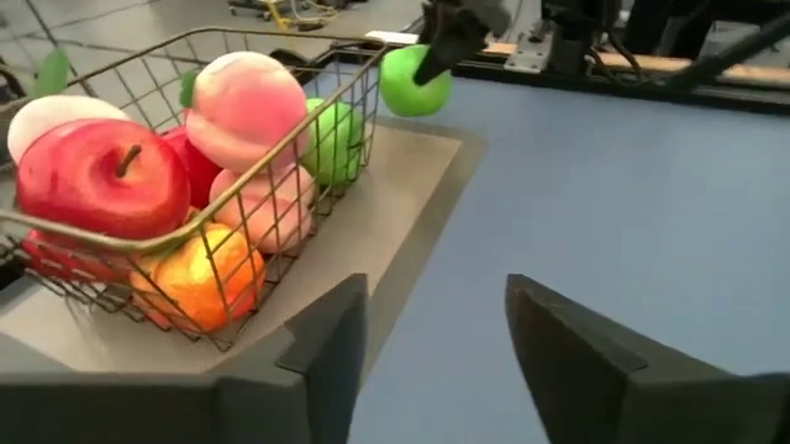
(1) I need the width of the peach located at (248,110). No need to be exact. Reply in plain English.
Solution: The width across the peach located at (248,110) works out to 71mm.
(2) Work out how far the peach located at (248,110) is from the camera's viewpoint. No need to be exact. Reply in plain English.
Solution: Looking through the camera, the peach located at (248,110) is about 224mm away.
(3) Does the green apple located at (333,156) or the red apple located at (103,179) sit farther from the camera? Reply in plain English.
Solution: In terms of distance to the camera, between the green apple located at (333,156) and the red apple located at (103,179) the larger belongs to the green apple.
